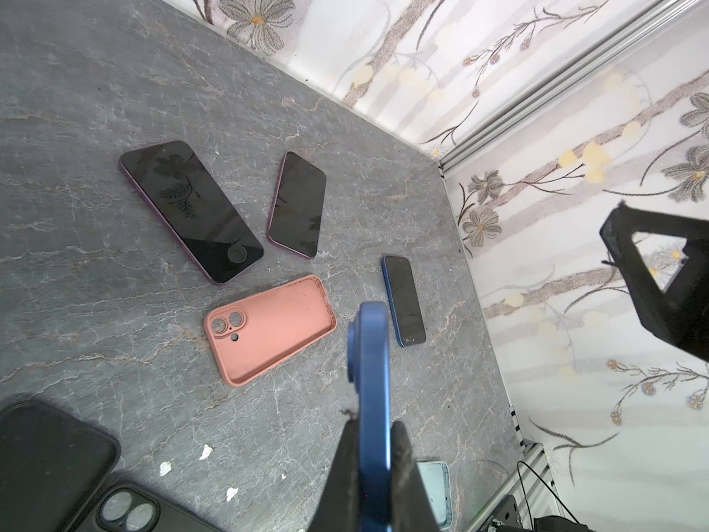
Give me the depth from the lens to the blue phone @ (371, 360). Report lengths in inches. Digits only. 2.9
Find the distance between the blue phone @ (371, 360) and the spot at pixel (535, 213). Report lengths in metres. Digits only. 0.793
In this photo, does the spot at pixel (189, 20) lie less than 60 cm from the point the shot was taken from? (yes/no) yes
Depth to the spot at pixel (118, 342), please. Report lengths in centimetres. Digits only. 25.9
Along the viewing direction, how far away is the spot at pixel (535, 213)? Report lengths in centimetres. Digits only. 71.5
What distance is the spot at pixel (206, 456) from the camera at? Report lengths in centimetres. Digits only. 27.0
